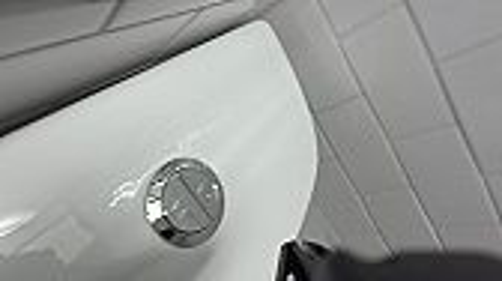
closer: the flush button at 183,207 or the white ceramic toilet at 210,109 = the flush button
